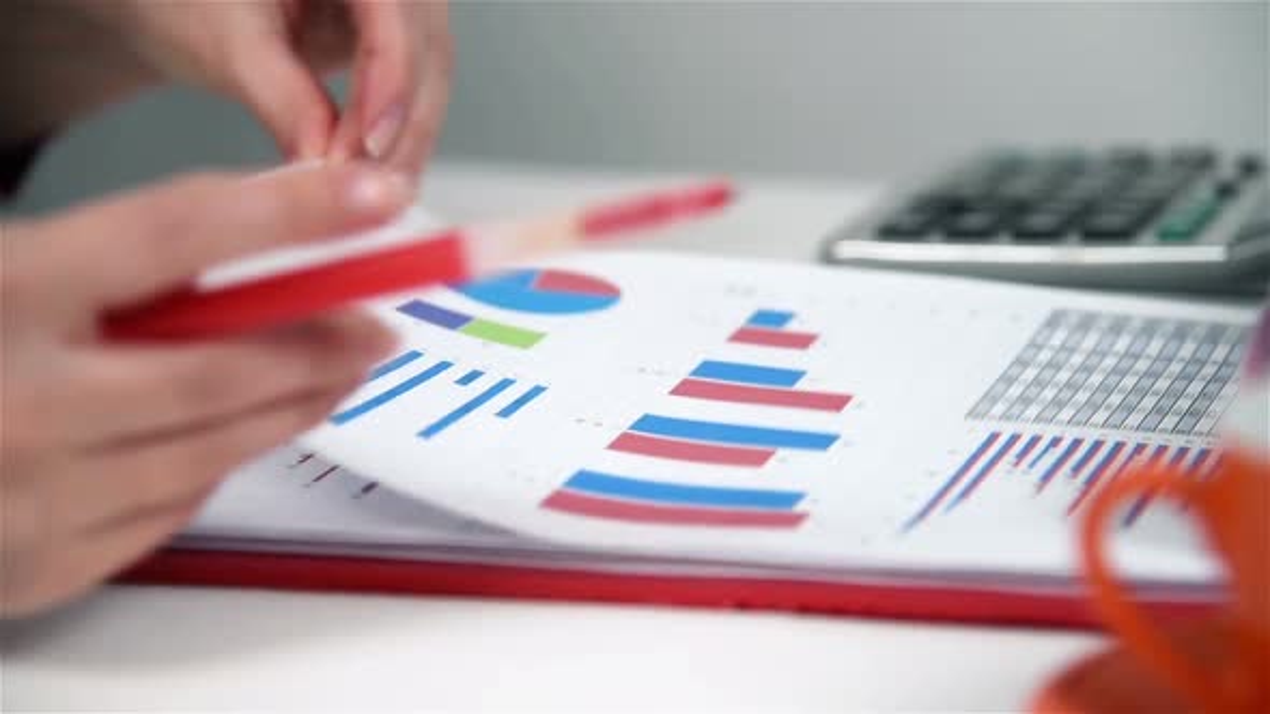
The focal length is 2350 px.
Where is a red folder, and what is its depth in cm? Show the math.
Location: (621, 592)
Opposite edges: (121, 575), (1206, 609)
Apparent size = √((1206 − 121)² + (609 − 575)²) = 1086 px
True size ≈ 27.1 cm
Distance from the camera = focal length × true size / apparent size = 2350 × 27.1 / 1086 = 58.6 cm
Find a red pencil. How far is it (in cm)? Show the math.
Location: (405, 267)
Opposite edges: (104, 332), (732, 194)
Apparent size = √((732 − 104)² + (332 − 194)²) = 643 px
True size ≈ 13.9 cm
Distance from the camera = focal length × true size / apparent size = 2350 × 13.9 / 643 = 50.8 cm
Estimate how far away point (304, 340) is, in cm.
52.4
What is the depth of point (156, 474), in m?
0.527
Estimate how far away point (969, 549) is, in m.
0.564
